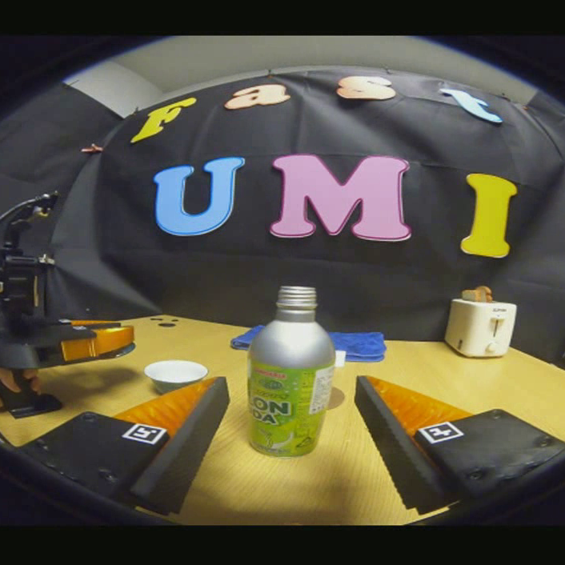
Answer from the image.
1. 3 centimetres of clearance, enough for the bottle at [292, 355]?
No.
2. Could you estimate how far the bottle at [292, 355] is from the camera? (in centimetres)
16.1 centimetres.
